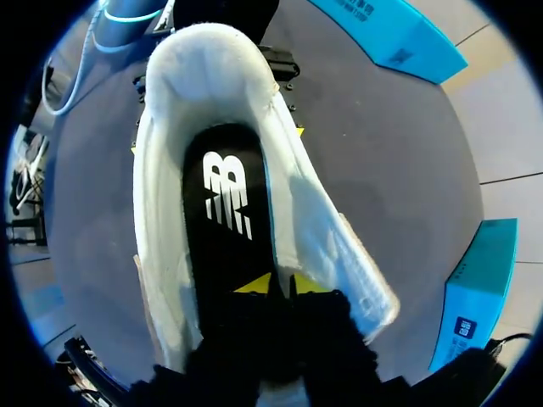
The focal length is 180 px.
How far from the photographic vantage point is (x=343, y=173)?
0.170m

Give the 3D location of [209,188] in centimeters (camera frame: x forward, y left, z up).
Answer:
(10.8, 4.7, 1.3)

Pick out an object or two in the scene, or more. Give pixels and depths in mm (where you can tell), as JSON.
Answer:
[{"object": "black insole", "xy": [225, 220], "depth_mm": 110}, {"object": "shoe", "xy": [162, 213]}]

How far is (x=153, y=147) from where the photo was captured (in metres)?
0.064

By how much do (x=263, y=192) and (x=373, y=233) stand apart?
5.12 inches

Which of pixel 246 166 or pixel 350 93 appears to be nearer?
pixel 246 166

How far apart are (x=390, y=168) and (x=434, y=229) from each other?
13.0cm

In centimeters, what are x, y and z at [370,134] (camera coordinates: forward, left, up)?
(18.1, -10.3, 8.8)

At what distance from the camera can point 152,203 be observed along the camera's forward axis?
6.5 centimetres

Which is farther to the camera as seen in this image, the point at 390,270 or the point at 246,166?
the point at 390,270

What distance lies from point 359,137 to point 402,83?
0.669 feet

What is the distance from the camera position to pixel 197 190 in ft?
0.349

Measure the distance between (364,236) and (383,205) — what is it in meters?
0.043

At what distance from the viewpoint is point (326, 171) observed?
0.166 m

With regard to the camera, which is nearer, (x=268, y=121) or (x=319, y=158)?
(x=268, y=121)

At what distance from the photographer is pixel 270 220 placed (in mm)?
112

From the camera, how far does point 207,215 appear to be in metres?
0.108

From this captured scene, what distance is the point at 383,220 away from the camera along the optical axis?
0.177 meters
